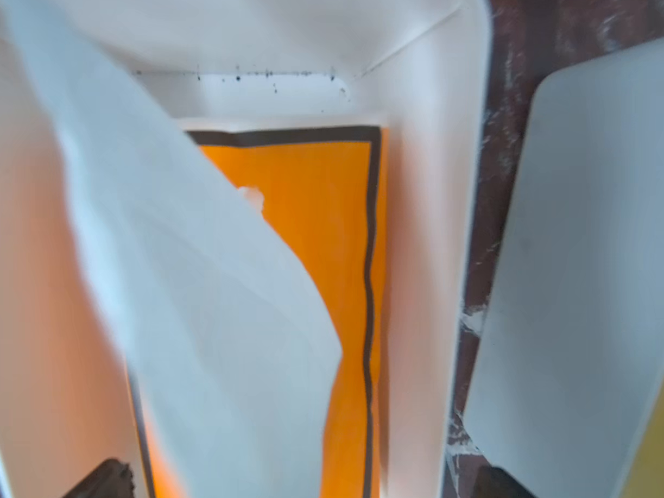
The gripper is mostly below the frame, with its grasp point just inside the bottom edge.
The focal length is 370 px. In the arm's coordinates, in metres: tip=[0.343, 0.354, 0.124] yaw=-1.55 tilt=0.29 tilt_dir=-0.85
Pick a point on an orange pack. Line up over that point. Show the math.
Orange pack: pixel (314, 175)
Spot straight below the gripper: (256, 320)
Error right in the picture ≈ 0.011 m
Error up in the picture ≈ 0.073 m
Picture right, in the arm's axes = (cos(yaw), sin(yaw)) = (cos(-1.55), sin(-1.55)) = (0.021, -1.000)
Picture up, in the arm's axes = (-sin(yaw), cos(yaw)) = (1.000, 0.021)
Move = error right × picture right + error up × picture up = 0.011 × (0.021, -1.000) + 0.073 × (1.000, 0.021) = (0.073, -0.009) m
Goal = tip + move = (0.343, 0.354) + (0.073, -0.009) = (0.416, 0.345) m
Distance to move = √(0.073² + (-0.009)²) = 0.074 m
Lined up before the move (within 0.02 m)? 0.074 ≥ 0.02, so no
